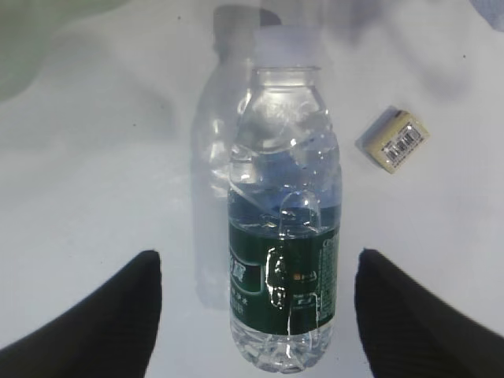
<question>Quick check: width of the green label at 258,263?
(A) 5.5 centimetres
(B) 2.6 centimetres</question>
<answer>A</answer>
<question>Where along the depth axis is the bottle at 285,268, counting from the camera?
(A) 28.9 centimetres
(B) 18.8 centimetres</question>
<answer>B</answer>
<question>Give me the depth of the green label at 258,263.
(A) 19.0 centimetres
(B) 36.6 centimetres</question>
<answer>A</answer>
